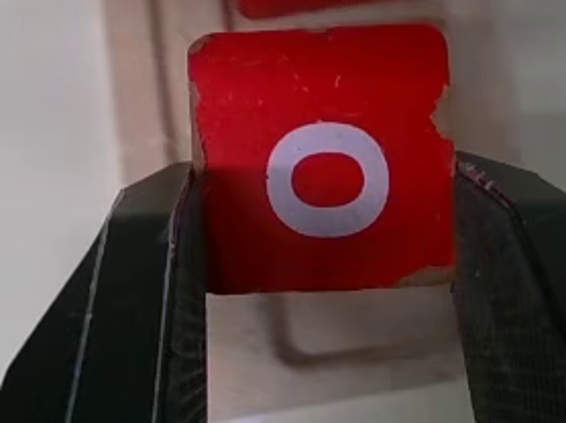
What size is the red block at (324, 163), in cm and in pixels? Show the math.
Actual size ≈ 3.2 cm
Opposite edges: (317, 30), (331, 290)
Size in the image = √((331 - 317)² + (290 - 30)²) = 260 px
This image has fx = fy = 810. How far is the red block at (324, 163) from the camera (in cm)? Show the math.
Depth = focal length · actual size / size in the image = 810 · 3.2 / 260 = 10.0 cm
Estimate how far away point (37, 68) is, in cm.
13.6
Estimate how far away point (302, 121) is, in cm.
9.7
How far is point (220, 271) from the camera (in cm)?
9.6
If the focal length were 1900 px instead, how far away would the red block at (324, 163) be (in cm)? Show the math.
Depth = focal length · actual size / size in the image = 1900 · 3.2 / 260 = 23.4 cm
